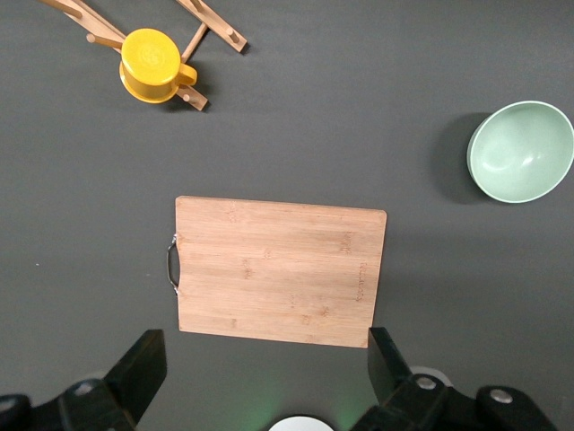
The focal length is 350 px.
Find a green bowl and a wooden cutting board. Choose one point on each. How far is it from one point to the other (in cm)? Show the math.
Green bowl: pixel (521, 148), depth ≈ 49.7 cm
Wooden cutting board: pixel (278, 271), depth ≈ 56.4 cm
Difference in the image plane ≈ 39.9 cm
Depth difference = 56.4 - 49.7 = 6.7 cm
Distance = √(difference in the image plane² + depth difference²) = √(39.9² + 6.7²) = 40.5 cm
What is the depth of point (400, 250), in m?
0.556
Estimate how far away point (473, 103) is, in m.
0.498
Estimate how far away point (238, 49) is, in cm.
48.7
